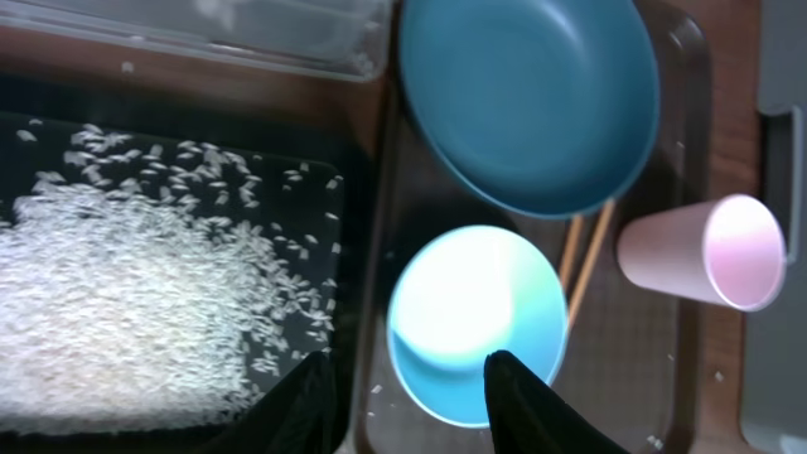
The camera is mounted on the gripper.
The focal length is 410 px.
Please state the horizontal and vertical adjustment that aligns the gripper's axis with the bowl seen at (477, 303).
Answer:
right: 5.1cm, then down: 10.6cm
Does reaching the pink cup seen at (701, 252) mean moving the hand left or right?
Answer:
right
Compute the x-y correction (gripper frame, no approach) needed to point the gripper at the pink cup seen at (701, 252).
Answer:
right: 18.9cm, then down: 5.6cm
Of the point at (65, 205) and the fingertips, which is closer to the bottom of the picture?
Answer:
the fingertips
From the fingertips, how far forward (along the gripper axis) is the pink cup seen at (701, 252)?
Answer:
~15.5cm
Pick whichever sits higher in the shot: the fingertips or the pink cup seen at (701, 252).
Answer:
the pink cup seen at (701, 252)
